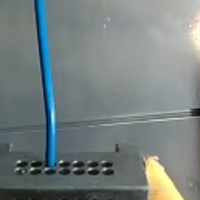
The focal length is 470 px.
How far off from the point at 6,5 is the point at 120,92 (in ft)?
0.224

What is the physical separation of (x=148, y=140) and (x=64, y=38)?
66 mm

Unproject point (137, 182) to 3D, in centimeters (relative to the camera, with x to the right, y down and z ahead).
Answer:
(0.9, 2.0, 11.3)

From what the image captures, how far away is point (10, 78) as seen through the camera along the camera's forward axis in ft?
0.734

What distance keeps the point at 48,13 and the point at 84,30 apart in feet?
0.061

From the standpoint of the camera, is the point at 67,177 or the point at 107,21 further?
the point at 107,21

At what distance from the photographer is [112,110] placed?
232mm

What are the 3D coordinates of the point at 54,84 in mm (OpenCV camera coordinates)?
(-22, -8, 226)

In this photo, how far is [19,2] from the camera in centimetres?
21.8

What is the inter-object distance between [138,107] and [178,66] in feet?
0.091

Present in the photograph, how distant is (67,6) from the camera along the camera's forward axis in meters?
0.221

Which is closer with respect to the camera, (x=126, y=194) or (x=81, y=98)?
(x=126, y=194)

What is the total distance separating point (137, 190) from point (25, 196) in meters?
0.027

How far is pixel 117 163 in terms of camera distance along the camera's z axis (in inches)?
4.76

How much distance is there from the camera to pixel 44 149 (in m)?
0.231

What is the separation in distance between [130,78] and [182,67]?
2.5cm

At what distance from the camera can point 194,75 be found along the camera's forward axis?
0.763 ft

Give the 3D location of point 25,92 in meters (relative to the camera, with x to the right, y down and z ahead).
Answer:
(-0.036, -0.004, 0.226)

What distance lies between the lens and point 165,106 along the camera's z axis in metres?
0.234

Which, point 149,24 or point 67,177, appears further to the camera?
point 149,24

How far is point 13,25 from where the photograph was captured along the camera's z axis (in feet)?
0.721
